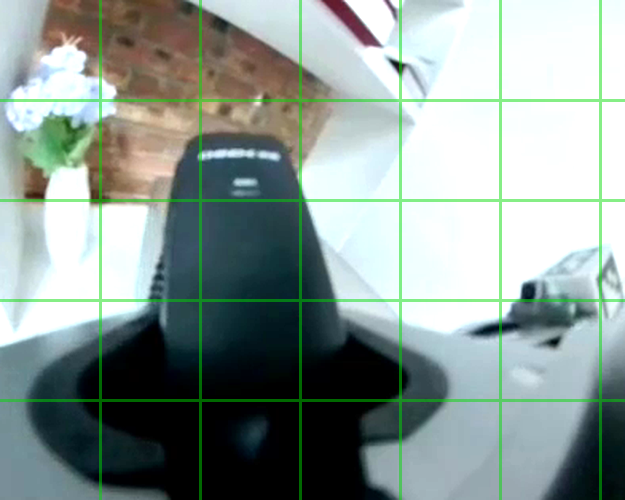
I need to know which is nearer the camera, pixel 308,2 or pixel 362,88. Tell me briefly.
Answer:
Pixel 308,2, it seems.
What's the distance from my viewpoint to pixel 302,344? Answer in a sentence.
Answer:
That's 8.7cm.
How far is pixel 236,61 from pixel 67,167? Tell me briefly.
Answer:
~41.1cm
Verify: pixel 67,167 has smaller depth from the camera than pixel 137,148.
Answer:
yes
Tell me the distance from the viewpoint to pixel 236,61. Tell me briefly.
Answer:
Looks like 39.9cm.
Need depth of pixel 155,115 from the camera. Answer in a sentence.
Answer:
Pixel 155,115 sits about 36.3cm away.
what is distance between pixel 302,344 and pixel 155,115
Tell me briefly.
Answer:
About 51.3cm, straight-line.
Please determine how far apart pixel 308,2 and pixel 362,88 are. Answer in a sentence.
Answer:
They're about 30.7cm apart.
